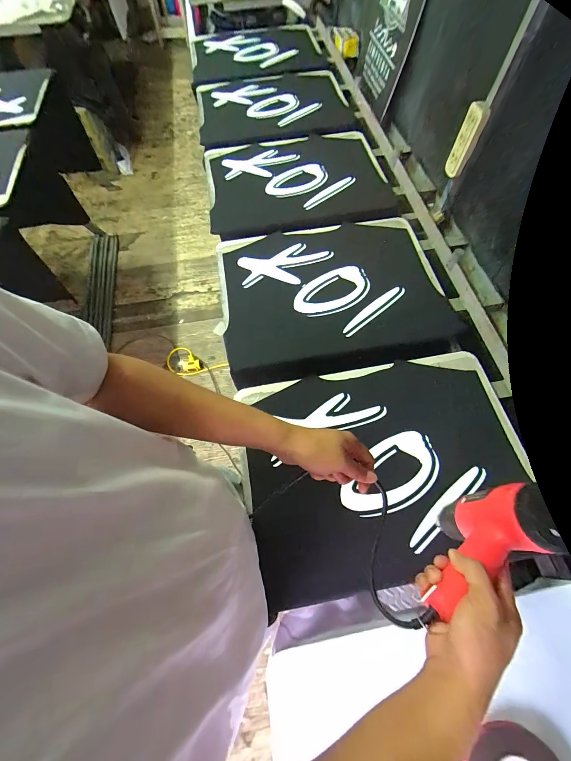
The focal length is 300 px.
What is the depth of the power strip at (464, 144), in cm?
71.9
